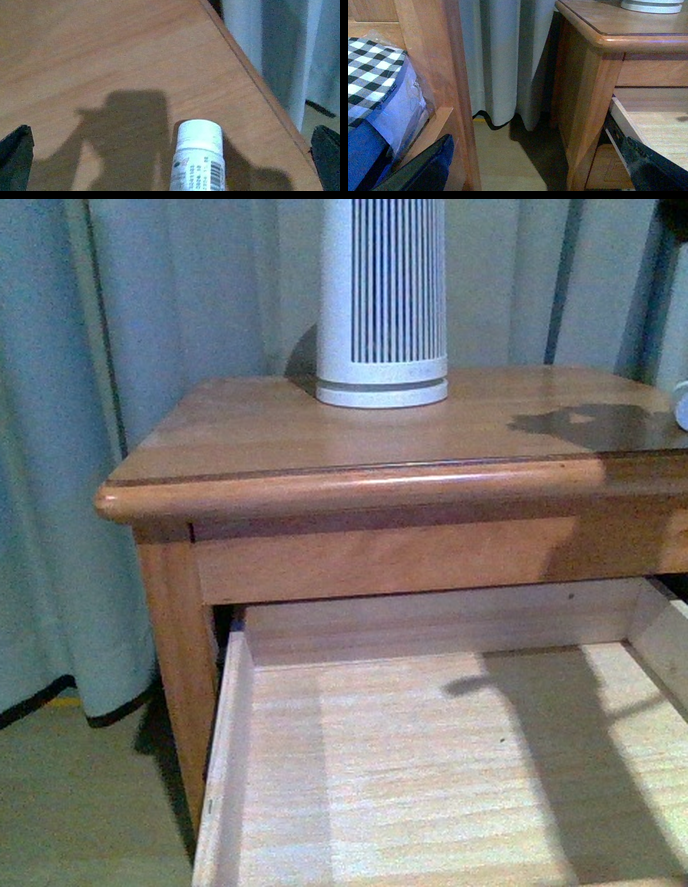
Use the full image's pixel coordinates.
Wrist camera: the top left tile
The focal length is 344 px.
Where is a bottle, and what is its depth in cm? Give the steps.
Pixel: (198, 185)
Opposite edges: (170, 175), (224, 179)
Size in the image = √((224 − 170)² + (179 − 175)²) = 54 px
True size ≈ 2.9 cm
Distance from the camera = focal length × true size ÷ size in the image = 344 × 2.9 ÷ 54 = 18.5 cm
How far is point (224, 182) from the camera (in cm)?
20.3
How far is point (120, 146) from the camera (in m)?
0.238
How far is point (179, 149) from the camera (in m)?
0.195
